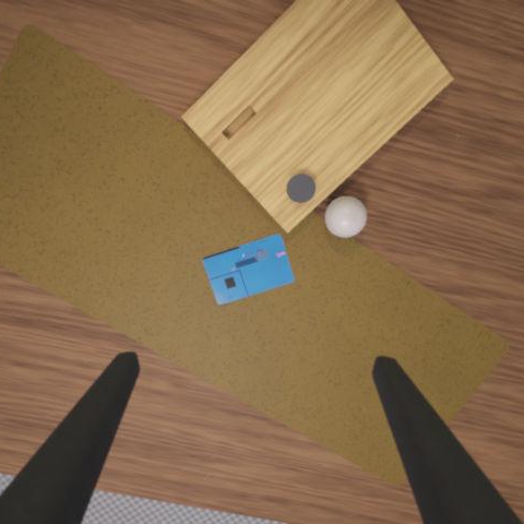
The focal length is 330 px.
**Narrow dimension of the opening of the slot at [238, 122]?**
around 1.0 cm

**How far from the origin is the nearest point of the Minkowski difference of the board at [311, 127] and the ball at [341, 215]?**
around 0.7 cm

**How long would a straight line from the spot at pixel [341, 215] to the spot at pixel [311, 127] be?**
around 8.9 cm

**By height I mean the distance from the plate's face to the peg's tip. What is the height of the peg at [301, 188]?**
around 0.8 cm

